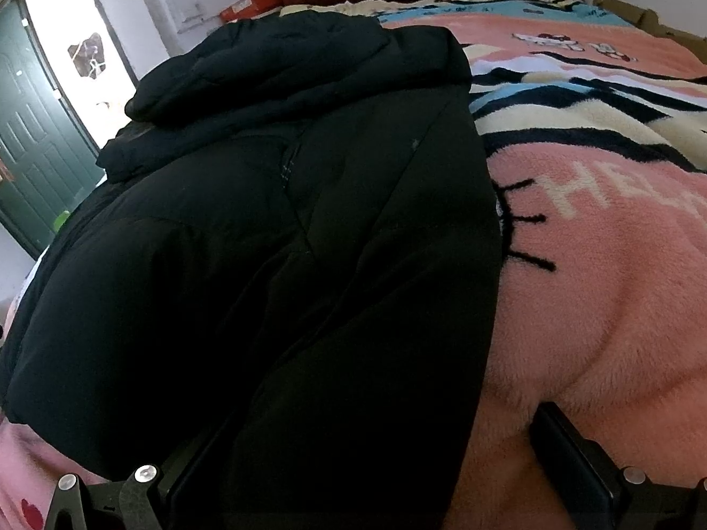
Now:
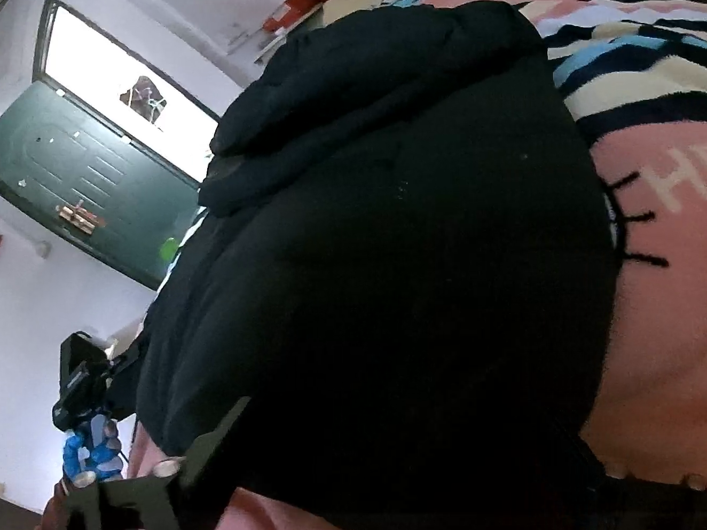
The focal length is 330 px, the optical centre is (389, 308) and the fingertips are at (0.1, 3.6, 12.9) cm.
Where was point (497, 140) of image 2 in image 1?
[395, 135]
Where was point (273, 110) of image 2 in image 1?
[194, 79]
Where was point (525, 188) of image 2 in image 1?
[411, 174]
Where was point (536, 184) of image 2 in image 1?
[424, 172]
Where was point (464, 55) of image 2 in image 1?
[390, 69]
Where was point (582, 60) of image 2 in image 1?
[504, 93]
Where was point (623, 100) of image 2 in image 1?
[534, 125]
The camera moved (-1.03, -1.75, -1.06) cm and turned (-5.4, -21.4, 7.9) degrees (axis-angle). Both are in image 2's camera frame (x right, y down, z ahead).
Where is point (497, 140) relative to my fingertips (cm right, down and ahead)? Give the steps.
In image 1: (395, 135)
Lens distortion: too large to triangulate
Depth by eye ≈ 13.7 cm
Right of the camera ≈ 5.2 cm
Down from the camera ≈ -8.1 cm
From the fingertips = (right, down, depth) − fingertips = (5.2, -8.1, 13.7) − (0.1, 3.6, 12.9) = (5.1, -11.7, 0.8) cm
If I closed now, would that point be between the fingertips? no
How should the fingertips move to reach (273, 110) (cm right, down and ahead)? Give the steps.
In image 1: (194, 79)
Lens distortion: too large to triangulate
Depth by eye ≈ 20.6 cm
Right of the camera ≈ -8.8 cm
Down from the camera ≈ -15.1 cm
From the fingertips = (right, down, depth) − fingertips = (-8.8, -15.1, 20.6) − (0.1, 3.6, 12.9) = (-8.9, -18.7, 7.7) cm
If I closed now, would that point be between the fingertips? no
